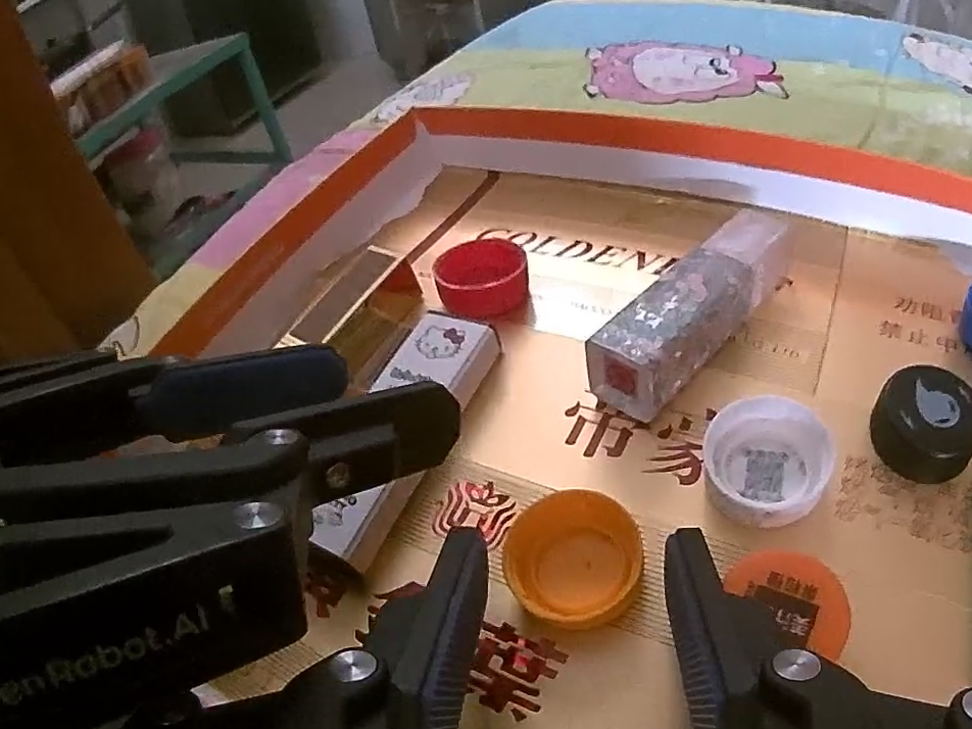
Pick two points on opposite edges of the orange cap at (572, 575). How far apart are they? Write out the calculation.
Physical size ≈ 3.0 cm
Endpoints: (572, 489), (572, 630)
Size in the image = 630 − 489 = 141 px
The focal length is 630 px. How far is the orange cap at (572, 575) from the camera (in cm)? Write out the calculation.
Depth = focal length × physical size ÷ size in the image = 630 × 3.0 ÷ 141 = 13.4 cm
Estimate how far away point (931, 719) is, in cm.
6.7
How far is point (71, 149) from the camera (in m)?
0.197
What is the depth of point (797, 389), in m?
0.163
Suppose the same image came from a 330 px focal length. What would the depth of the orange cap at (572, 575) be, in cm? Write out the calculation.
Depth = focal length × physical size ÷ size in the image = 330 × 3.0 ÷ 141 = 7.0 cm
